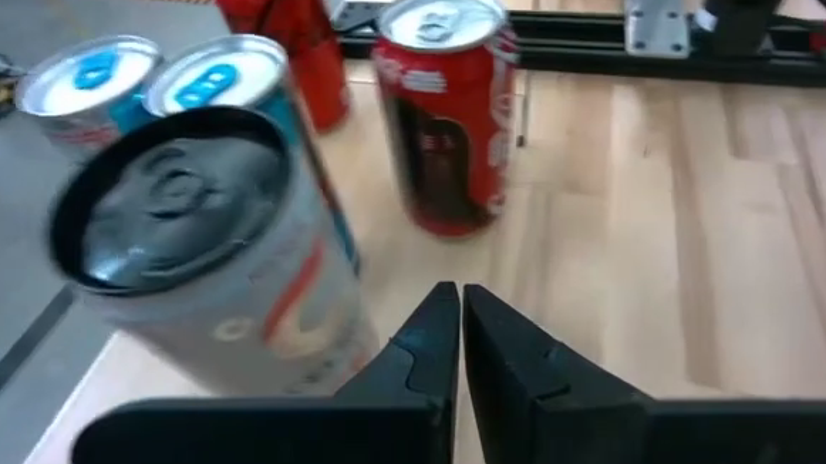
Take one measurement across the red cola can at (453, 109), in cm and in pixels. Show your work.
Actual span ≈ 5.9 cm
Opposite edges: (388, 123), (512, 98)
Apparent span = sqrt((512 - 388)^2 + (123 - 98)^2) = 126 px
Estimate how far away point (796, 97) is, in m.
0.381
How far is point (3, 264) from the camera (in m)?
1.495
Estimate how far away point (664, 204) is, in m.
0.327
